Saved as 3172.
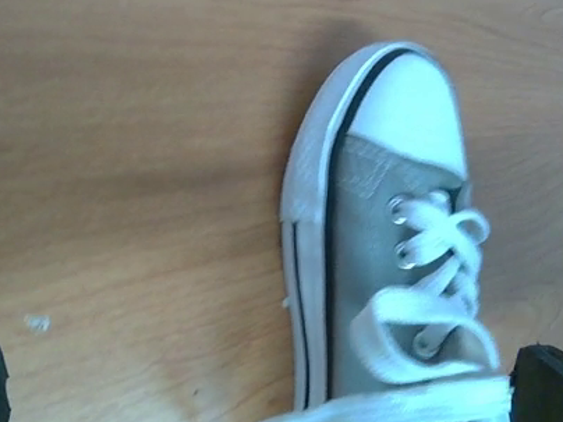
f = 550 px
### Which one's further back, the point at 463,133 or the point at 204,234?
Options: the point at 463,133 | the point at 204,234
the point at 463,133

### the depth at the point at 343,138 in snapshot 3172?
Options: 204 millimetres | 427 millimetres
204 millimetres

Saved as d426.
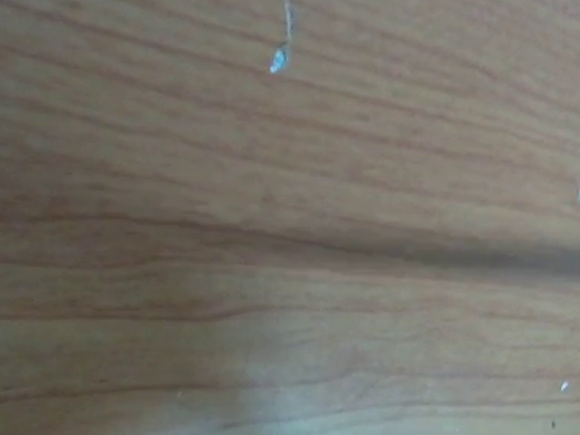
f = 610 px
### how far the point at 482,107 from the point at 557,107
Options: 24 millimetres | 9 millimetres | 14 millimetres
24 millimetres

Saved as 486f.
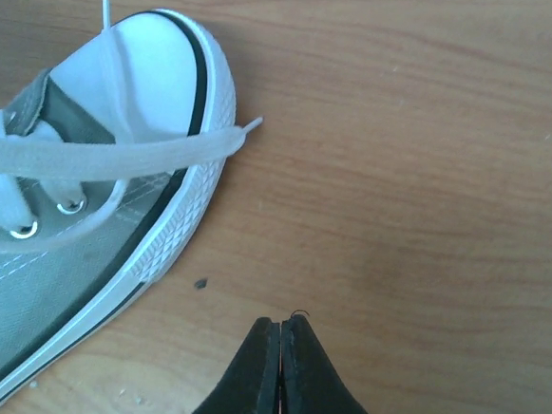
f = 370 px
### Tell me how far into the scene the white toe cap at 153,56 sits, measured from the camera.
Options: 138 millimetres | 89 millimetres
138 millimetres

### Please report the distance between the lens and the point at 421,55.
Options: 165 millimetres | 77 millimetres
165 millimetres

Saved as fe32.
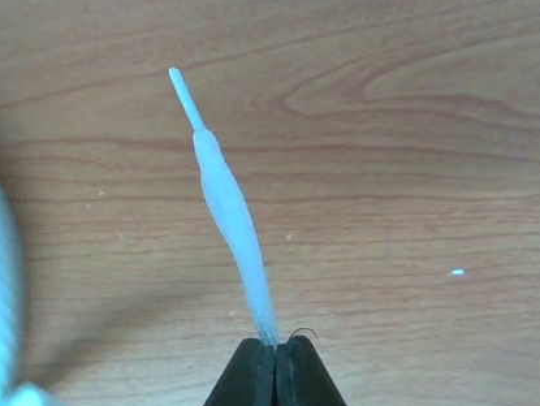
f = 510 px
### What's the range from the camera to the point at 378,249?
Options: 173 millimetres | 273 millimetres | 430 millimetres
173 millimetres

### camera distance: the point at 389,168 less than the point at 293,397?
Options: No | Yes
No

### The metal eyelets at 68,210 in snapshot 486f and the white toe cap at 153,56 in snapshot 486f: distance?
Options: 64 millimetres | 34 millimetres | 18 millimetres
64 millimetres

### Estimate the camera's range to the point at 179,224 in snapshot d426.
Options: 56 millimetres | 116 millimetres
116 millimetres

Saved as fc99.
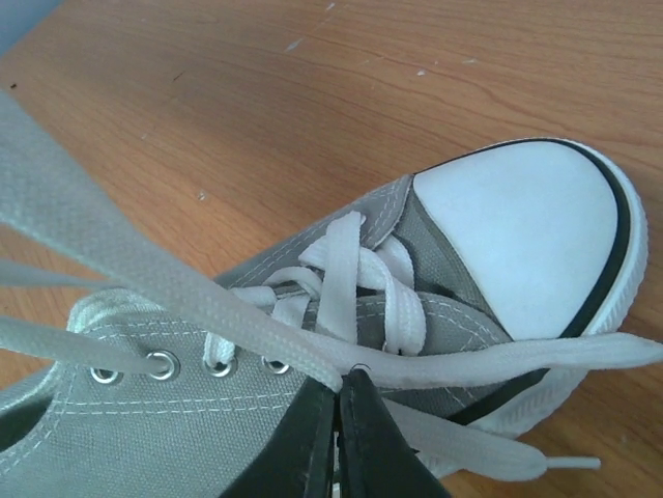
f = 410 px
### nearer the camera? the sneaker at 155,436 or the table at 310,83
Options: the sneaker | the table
the sneaker

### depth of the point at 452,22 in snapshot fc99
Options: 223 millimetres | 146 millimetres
223 millimetres

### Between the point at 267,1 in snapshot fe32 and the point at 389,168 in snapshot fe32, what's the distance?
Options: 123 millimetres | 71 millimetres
71 millimetres

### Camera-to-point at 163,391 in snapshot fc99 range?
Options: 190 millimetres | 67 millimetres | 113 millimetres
113 millimetres

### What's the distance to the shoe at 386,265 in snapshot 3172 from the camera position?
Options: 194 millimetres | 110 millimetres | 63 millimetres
194 millimetres

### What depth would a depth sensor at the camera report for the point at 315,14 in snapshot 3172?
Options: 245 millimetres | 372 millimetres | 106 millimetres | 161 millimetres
245 millimetres

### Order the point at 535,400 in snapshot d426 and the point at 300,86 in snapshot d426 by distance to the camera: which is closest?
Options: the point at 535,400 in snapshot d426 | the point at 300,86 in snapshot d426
the point at 300,86 in snapshot d426

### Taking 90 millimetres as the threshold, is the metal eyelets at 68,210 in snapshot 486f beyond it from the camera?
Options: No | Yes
Yes

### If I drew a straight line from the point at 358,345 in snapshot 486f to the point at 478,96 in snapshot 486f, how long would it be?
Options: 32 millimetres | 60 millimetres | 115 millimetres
115 millimetres

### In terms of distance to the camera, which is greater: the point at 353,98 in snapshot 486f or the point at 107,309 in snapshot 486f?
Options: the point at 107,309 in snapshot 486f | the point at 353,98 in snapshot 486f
the point at 353,98 in snapshot 486f

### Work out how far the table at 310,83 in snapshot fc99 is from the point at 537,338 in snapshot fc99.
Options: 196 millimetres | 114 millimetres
196 millimetres

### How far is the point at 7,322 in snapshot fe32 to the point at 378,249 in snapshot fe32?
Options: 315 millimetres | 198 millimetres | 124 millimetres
124 millimetres

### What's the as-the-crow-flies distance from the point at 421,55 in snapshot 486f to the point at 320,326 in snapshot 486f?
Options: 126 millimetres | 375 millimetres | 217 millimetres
126 millimetres

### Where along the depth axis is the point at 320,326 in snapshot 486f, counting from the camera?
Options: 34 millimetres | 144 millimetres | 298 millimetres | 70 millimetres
144 millimetres

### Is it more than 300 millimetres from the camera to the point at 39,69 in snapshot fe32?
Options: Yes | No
No

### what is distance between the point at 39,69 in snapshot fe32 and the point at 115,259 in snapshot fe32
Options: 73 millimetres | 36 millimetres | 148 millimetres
73 millimetres

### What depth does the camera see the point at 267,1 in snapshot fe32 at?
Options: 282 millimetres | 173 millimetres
173 millimetres

